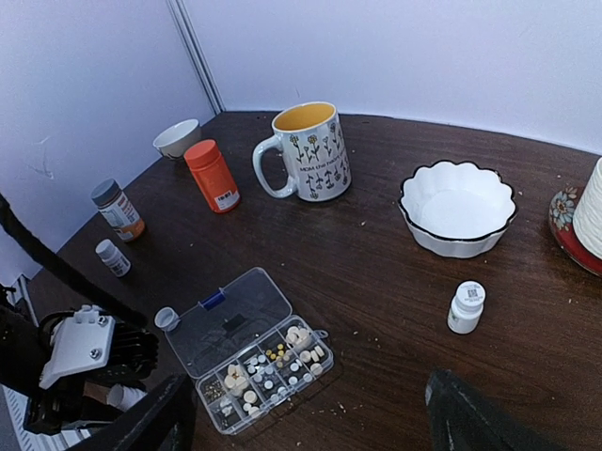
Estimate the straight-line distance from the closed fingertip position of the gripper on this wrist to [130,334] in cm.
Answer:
13.6

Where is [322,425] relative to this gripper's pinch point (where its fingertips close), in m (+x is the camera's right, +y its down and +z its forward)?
(0.013, 0.119, 0.144)

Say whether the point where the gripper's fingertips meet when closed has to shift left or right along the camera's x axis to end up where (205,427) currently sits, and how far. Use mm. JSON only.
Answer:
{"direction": "left", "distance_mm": 98}

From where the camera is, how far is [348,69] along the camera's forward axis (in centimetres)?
60.0

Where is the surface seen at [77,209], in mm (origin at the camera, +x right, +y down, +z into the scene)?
(-557, -34, 642)

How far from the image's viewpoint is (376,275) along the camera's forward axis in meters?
0.339

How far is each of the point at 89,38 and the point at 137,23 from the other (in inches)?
5.58

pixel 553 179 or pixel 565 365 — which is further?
pixel 553 179

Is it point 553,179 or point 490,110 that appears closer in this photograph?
point 553,179

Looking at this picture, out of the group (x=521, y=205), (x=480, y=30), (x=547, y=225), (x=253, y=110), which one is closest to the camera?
(x=547, y=225)

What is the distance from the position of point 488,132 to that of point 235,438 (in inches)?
22.87

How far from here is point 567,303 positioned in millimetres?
241

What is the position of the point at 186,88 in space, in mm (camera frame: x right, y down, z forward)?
(-343, -388, 823)

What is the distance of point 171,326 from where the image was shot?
0.348 meters

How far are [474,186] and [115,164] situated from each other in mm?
781

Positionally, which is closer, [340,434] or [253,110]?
[340,434]

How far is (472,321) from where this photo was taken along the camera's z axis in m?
0.245

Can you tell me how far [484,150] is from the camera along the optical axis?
0.447 meters

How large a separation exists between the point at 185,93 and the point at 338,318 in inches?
31.06

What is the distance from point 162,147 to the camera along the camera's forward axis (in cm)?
63.0

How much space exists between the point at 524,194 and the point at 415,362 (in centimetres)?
27.8

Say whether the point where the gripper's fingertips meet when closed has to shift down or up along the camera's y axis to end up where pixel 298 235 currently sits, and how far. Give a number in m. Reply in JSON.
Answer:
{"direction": "up", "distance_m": 0.039}

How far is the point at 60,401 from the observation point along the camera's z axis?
5.95 inches

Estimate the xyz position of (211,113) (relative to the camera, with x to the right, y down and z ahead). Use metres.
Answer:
(-0.290, -0.338, 0.914)

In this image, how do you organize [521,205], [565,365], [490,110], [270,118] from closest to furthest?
[565,365] → [521,205] → [490,110] → [270,118]

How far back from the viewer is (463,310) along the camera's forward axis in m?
0.240

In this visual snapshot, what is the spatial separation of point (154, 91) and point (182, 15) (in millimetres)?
234
